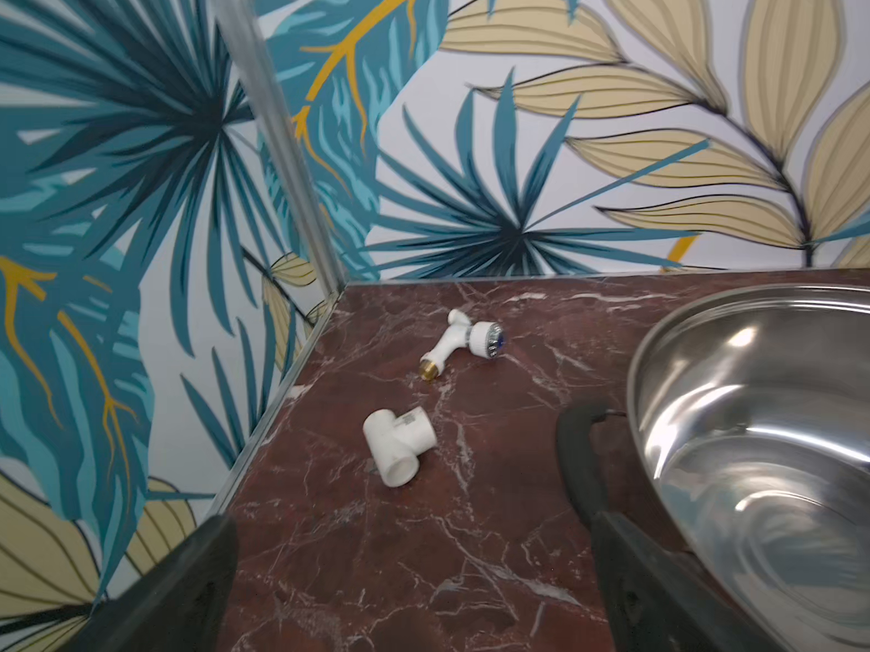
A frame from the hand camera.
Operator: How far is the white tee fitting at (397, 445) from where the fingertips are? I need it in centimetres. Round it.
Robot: ~24 centimetres.
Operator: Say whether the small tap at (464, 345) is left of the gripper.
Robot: No.
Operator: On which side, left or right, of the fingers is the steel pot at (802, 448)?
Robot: Right.
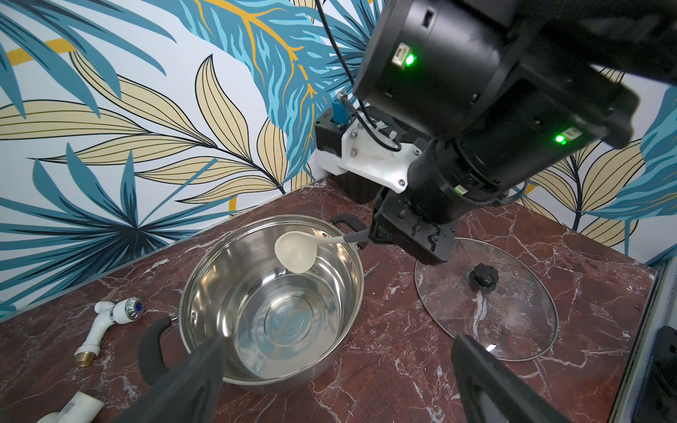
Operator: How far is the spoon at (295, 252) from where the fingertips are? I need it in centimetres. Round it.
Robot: ~34 centimetres.
